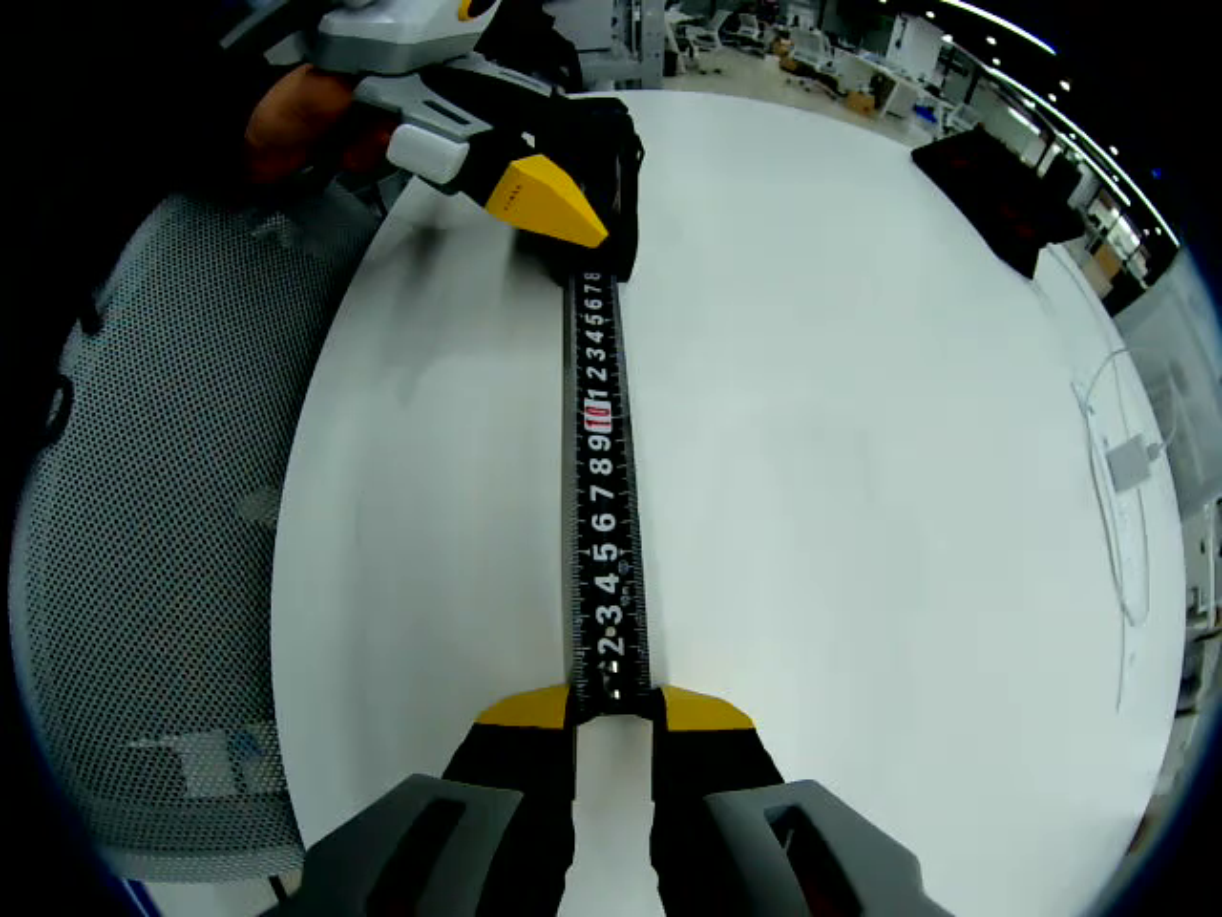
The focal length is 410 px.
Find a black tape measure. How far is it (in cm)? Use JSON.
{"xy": [608, 631], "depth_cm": 11.2}
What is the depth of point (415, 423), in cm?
15.8
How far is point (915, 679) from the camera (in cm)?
11.9
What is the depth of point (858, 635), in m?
0.126
